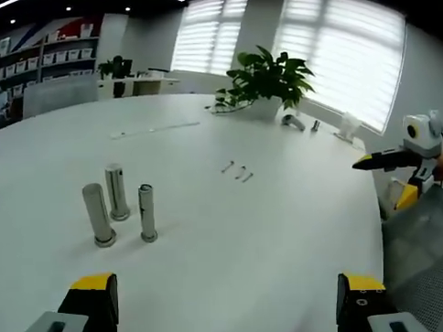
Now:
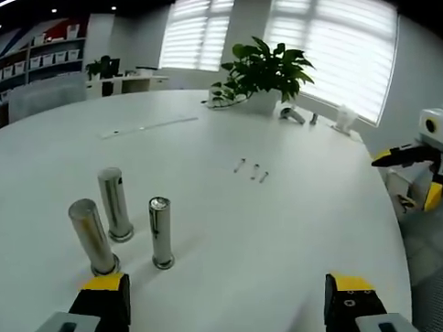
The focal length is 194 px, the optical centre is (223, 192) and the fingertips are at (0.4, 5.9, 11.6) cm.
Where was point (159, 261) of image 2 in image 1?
[146, 235]
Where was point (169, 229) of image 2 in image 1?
[152, 208]
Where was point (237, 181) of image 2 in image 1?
[224, 181]
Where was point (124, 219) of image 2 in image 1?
[122, 203]
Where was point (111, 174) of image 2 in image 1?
[114, 167]
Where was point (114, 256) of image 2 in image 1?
[112, 230]
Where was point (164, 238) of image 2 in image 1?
[149, 215]
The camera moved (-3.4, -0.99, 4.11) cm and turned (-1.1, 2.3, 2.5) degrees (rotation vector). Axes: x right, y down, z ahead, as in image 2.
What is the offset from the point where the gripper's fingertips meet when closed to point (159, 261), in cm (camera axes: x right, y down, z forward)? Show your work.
Match in image 1: (146, 235)
Lens distortion: small
With the camera's turn undone = (146, 235) rotated by (1.1, -2.3, -2.5) degrees = (139, 235)
Shift in y = 235 - 261 = -26 px
Pixels from centre = 235 - 192 = 43 px
Depth = (focal length * move down - pixels from centre * move ahead) / shift = (194 * (-0.99) - 43 * 4.11) / (-26) = (-192.06 - 176.73) / (-26) = -368.79 / (-26) = 14.2 cm
Right of the camera ~ -5.1 cm
Down from the camera ~ 5.5 cm
From the fingertips = (right, down, depth) - fingertips = (-5.1, 5.5, 14.2) - (0.4, 5.9, 11.6) = (-5.5, -0.4, 2.6) cm
Between the fingers? no
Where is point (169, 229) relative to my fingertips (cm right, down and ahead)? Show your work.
Match in image 1: (152, 208)
Lens distortion: too large to triangulate
Depth ~ 12.4 cm
Right of the camera ~ -3.6 cm
Down from the camera ~ 2.5 cm
From the fingertips = (right, down, depth) - fingertips = (-3.6, 2.5, 12.4) - (0.4, 5.9, 11.6) = (-4.0, -3.4, 0.8) cm
Between the fingers? no
